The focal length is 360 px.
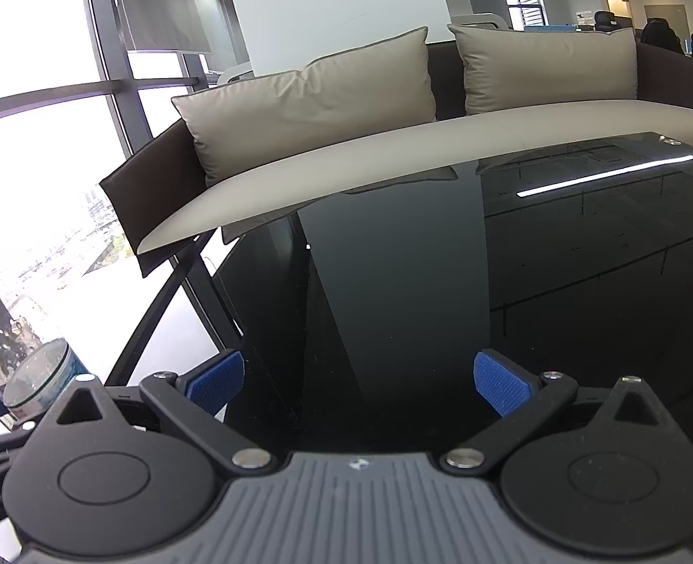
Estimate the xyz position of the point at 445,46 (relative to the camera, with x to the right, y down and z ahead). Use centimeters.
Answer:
(37.3, -90.2, 114.1)

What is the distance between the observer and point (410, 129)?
3.724ft

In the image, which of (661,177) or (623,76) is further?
(623,76)

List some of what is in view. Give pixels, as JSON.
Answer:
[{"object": "black glass table", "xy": [460, 301]}, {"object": "held bottle", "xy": [16, 350]}]

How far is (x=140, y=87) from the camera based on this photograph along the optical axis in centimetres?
197.8

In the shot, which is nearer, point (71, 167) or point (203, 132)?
point (203, 132)

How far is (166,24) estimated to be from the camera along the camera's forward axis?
2.087 meters

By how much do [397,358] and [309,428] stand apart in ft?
0.271

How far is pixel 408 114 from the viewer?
1213mm

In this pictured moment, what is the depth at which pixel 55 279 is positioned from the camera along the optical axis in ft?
3.915

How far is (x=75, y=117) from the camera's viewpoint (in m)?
1.420

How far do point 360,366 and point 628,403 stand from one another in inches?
8.26

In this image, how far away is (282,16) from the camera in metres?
1.256

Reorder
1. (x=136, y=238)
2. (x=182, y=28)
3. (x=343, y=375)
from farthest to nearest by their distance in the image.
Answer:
1. (x=182, y=28)
2. (x=136, y=238)
3. (x=343, y=375)

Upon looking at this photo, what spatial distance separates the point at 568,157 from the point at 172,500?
68.5 centimetres

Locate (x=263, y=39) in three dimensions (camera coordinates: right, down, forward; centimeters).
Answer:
(-37.8, -106.0, 130.4)

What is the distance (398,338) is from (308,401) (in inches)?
3.35

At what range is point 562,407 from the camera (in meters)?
0.070
